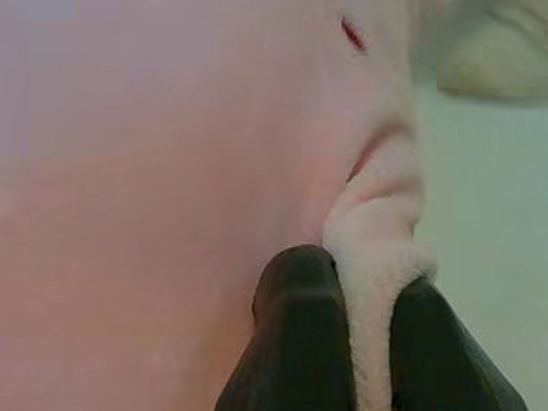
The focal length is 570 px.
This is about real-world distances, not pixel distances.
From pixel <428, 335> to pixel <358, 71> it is 82 mm.
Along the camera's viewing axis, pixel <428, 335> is 66 mm out.
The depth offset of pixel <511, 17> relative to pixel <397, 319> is 804 mm.
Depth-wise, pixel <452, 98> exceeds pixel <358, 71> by 765 mm.
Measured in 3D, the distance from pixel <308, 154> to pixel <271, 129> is 9 mm.
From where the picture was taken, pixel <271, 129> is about 117 mm away.
